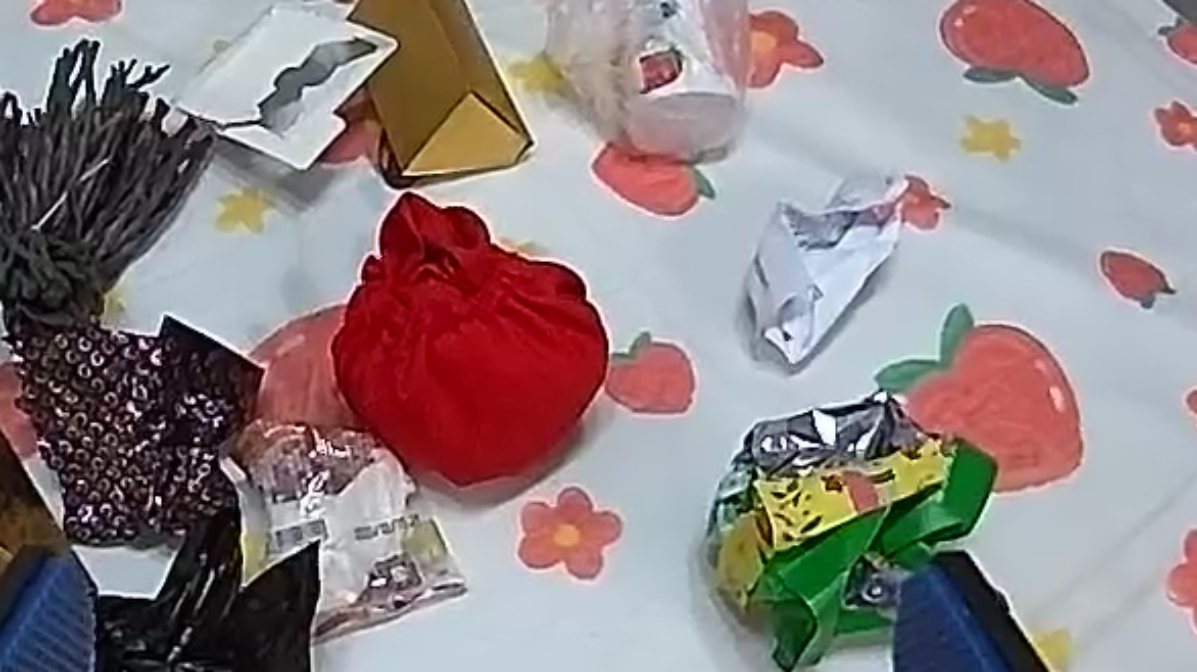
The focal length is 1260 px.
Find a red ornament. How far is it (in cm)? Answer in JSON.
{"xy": [464, 344], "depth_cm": 37.8}
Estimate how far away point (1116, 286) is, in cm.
47.9
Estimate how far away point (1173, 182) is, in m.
0.516
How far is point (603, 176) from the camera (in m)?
0.509
